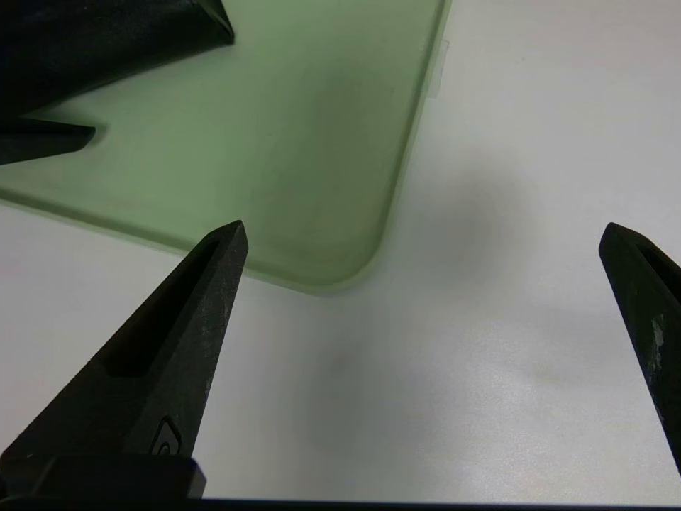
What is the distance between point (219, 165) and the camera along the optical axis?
0.824 feet

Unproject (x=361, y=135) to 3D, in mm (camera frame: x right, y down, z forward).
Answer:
(11, -62, 238)

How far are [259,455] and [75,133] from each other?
19.2 centimetres

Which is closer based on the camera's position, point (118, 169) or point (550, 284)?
point (550, 284)

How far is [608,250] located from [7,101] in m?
0.282

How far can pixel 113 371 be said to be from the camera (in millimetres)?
77

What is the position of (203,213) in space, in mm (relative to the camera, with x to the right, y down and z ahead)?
(-72, -22, 251)

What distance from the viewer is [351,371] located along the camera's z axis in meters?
0.234

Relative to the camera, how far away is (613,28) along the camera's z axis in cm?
21.8

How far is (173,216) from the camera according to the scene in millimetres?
255

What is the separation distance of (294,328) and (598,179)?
170 mm

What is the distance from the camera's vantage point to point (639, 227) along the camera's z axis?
21.0 centimetres

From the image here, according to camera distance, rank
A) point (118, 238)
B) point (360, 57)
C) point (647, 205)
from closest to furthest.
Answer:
point (647, 205) < point (360, 57) < point (118, 238)

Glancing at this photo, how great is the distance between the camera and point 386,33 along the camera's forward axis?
23.8 cm

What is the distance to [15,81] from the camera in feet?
0.784

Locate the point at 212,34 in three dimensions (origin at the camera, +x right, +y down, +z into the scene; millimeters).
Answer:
(-63, -110, 235)

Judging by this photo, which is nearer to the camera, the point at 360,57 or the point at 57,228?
the point at 360,57

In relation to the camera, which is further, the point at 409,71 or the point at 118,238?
the point at 118,238

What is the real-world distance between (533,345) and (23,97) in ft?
0.933

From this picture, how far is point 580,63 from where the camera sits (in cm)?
22.0

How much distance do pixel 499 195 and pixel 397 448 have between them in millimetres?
136

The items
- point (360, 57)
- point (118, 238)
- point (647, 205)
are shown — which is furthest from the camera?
point (118, 238)

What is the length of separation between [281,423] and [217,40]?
19.8 cm
